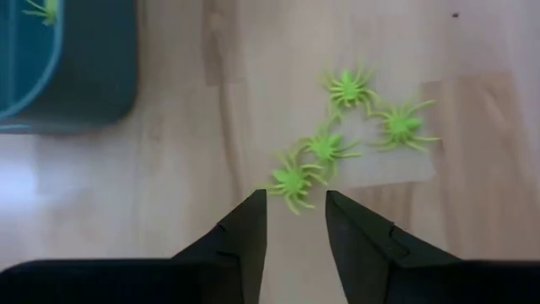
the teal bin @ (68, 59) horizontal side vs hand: Left
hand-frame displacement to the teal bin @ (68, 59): 85 mm left; 54 mm up; 8 mm forward
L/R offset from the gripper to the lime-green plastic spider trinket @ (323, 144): 16 mm right
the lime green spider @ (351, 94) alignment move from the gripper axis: 30 mm right; 37 mm up
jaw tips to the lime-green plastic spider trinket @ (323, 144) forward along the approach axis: 36 mm
